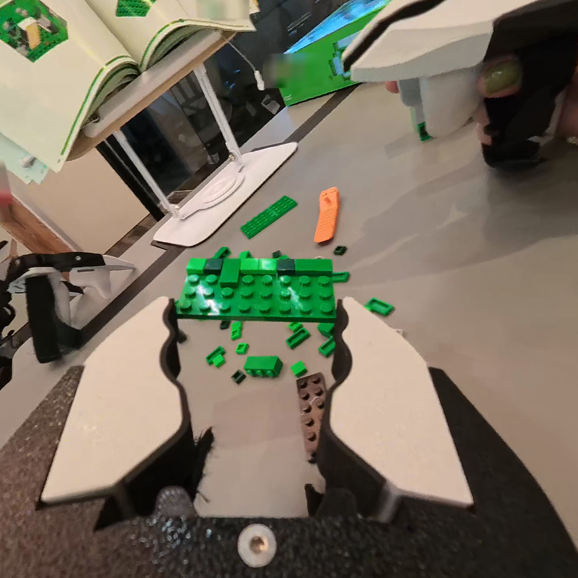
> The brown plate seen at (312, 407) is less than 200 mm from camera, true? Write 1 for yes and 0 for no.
1
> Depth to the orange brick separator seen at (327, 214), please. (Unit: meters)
Estimated at 0.304 m.
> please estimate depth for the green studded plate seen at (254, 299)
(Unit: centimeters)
About 13.2 cm.
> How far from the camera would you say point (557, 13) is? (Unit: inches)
About 5.8 in.
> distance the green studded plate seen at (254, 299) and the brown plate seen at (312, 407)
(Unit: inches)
Around 3.0 in, point to point.
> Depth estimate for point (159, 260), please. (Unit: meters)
I'd estimate 0.434 m.
